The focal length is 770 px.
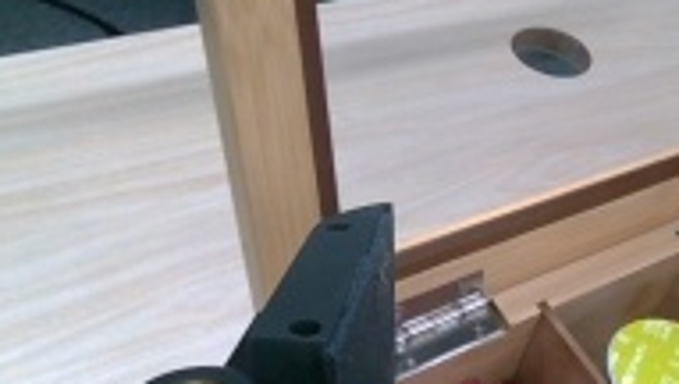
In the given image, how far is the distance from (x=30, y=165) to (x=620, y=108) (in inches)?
9.79

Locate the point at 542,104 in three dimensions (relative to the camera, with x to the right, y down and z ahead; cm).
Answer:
(6.2, -2.6, 22.9)

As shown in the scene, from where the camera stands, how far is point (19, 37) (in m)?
1.432

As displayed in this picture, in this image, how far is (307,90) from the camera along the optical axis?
0.181 m

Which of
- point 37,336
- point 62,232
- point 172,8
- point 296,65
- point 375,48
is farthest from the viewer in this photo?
point 172,8

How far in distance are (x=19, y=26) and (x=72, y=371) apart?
129.0 centimetres

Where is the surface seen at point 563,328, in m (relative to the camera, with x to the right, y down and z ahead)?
(0.067, 0.041, 0.222)

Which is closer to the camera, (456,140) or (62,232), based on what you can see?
(456,140)

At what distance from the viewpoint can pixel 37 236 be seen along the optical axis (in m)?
0.331

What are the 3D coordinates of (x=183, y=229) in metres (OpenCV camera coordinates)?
(-0.062, 0.016, 0.338)

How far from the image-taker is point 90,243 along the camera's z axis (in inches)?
12.98

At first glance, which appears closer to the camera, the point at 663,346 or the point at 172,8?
the point at 663,346

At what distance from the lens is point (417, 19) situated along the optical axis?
0.200 m

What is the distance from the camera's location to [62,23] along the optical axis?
147.1 cm

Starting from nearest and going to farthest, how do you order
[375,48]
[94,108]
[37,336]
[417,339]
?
[375,48] < [417,339] < [37,336] < [94,108]

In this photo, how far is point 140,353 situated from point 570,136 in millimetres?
172

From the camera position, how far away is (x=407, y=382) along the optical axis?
0.215 m

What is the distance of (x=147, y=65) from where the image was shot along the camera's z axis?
16.23 inches

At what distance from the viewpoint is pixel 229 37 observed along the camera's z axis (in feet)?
0.556

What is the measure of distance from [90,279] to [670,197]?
220 millimetres

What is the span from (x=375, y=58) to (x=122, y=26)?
136.3cm

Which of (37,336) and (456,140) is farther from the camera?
(37,336)

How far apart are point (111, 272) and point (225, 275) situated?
1.67 inches
